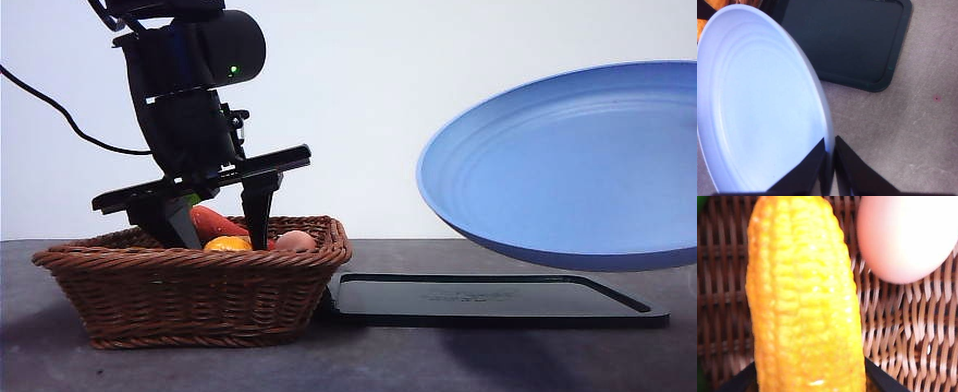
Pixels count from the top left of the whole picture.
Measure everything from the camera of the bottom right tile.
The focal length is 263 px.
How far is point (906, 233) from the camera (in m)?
0.11
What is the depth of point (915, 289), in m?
0.14
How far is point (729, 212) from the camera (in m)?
0.12
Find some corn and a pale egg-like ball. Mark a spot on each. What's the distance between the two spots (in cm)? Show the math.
Corn: pixel (805, 318), depth ≈ 8.2 cm
Pale egg-like ball: pixel (912, 219), depth ≈ 10.7 cm
Difference across the image ≈ 5.8 cm
Depth difference = 10.7 - 8.2 = 2.5 cm
Distance = √(difference across the image² + depth difference²) = √(5.8² + 2.5²) = 6.3 cm
